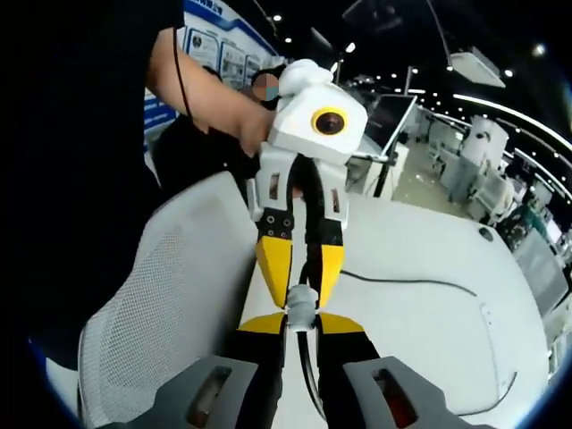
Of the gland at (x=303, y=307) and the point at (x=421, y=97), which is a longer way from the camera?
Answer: Probably the point at (x=421, y=97).
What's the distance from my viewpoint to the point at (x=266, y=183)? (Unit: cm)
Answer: I'd say 14.2 cm.
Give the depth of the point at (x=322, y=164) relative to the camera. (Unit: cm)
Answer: About 16.2 cm.
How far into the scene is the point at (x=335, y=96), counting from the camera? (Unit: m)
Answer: Its depth is about 0.109 m.
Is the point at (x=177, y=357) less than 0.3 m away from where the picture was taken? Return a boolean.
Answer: True
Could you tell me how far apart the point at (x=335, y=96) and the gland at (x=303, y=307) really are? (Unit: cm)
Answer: Approximately 14.5 cm.
